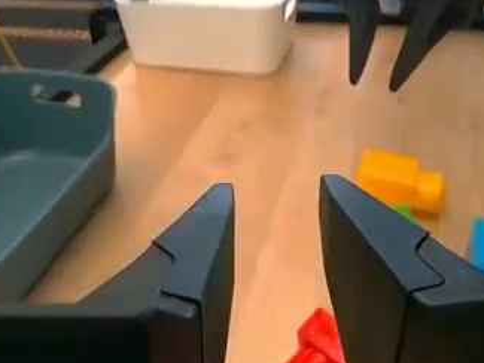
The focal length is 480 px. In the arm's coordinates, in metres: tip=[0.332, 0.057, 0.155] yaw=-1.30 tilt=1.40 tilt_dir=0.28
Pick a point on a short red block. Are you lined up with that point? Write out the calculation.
Short red block: pixel (316, 354)
Spot straight below the gripper: below the image
Gap right in the image ~ 0.023 m
Gap up in the image ~ 0.055 m
Image right, in the arm's axes = (cos(yaw), sin(yaw)) = (cos(-1.30), sin(-1.30)) = (0.267, -0.964)
Image up, in the arm's axes = (-sin(yaw), cos(yaw)) = (0.964, 0.267)
Move = gap right * image right + gap up * image up = 0.023 * (0.267, -0.964) + 0.055 * (0.964, 0.267) = (0.059, -0.007) m
Target = tip + move = (0.332, 0.057) + (0.059, -0.007) = (0.391, 0.050) m
Length of the move = sqrt(0.059**2 + (-0.007)**2) = 0.059 m
Lined up (within 0.02 m)? 0.059 >= 0.02, so no
